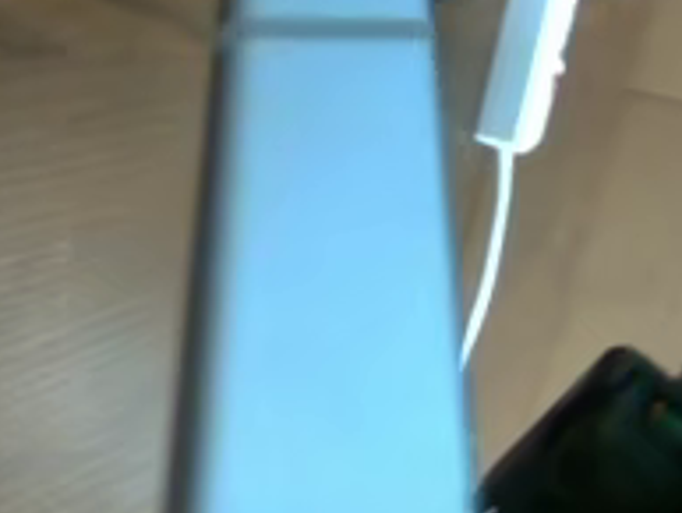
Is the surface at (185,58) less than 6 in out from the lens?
No.
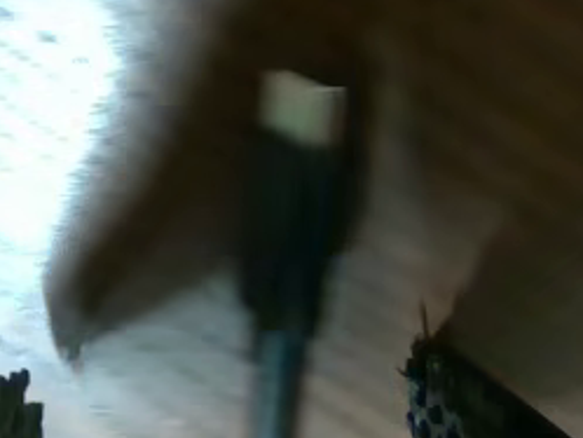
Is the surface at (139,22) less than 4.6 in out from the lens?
Yes.
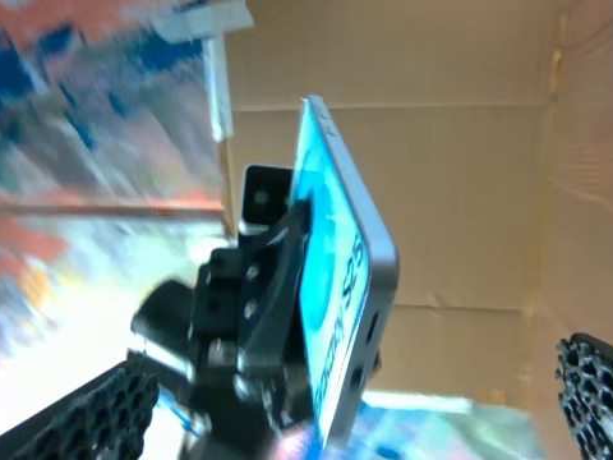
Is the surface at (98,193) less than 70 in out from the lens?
Yes.
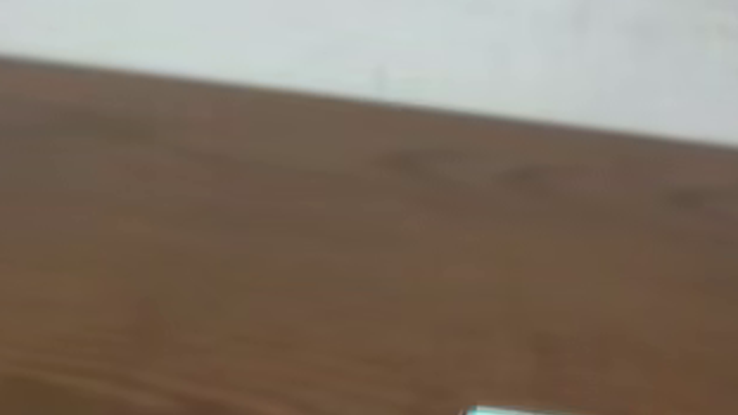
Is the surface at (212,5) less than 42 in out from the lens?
Yes.
